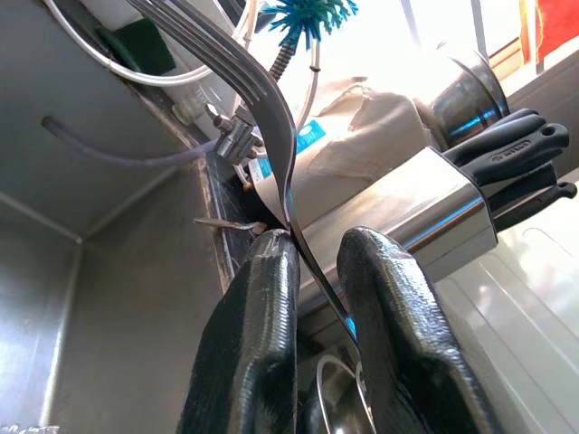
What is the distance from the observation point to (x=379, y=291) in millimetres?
69

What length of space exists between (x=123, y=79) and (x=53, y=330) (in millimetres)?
298

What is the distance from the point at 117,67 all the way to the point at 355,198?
11.76 inches

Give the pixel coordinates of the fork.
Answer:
(272, 108)

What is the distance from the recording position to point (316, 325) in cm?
38.0

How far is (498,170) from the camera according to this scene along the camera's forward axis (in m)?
0.349

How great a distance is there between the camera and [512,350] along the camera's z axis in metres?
0.529

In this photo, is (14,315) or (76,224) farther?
(76,224)

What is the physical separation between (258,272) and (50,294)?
1.523 feet

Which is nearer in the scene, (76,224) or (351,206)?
(351,206)

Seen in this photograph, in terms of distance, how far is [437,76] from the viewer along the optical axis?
499mm

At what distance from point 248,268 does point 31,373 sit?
0.411 metres

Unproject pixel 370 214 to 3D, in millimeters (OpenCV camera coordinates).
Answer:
(82, -1, 379)

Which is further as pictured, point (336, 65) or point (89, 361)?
point (336, 65)

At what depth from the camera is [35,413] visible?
1.120 feet

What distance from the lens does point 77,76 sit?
389 millimetres

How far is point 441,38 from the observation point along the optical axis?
567mm

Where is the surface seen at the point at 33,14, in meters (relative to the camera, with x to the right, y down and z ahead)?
(-0.253, -0.196, 0.348)
